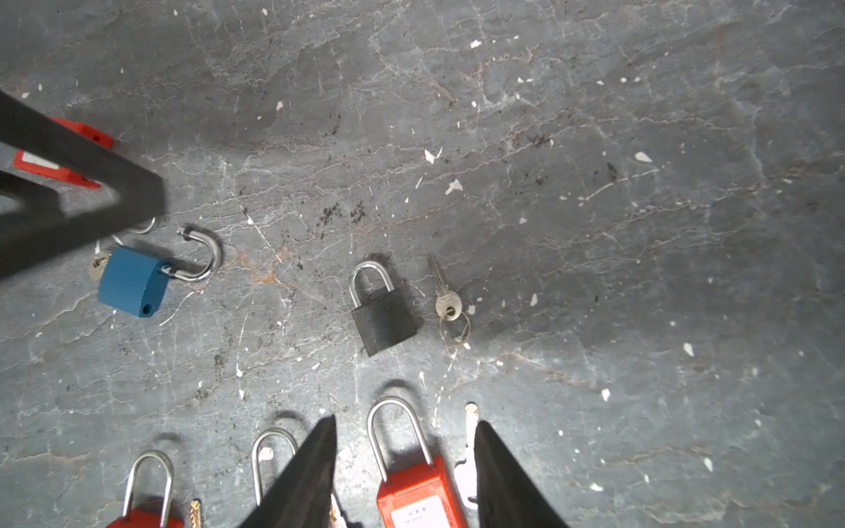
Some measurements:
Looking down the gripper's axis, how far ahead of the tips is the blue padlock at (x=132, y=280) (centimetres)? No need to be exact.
11 centimetres.
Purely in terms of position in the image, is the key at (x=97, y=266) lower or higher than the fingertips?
Higher.
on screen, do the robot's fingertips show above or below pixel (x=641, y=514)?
Above.
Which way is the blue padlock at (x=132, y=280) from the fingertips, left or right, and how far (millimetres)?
Left 174 millimetres.
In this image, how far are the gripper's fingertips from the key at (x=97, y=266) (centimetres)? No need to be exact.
26 centimetres.
